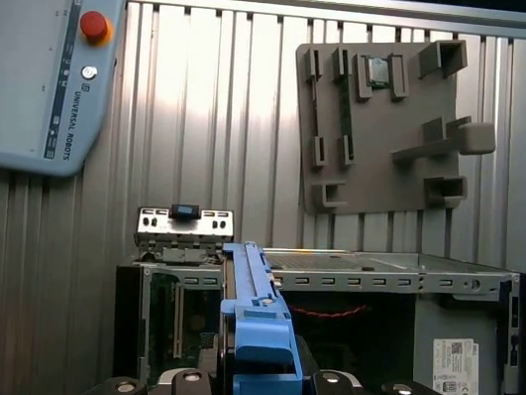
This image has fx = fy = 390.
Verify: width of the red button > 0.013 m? Yes
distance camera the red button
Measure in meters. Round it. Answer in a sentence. The picture puts the red button at a depth of 0.43 m.
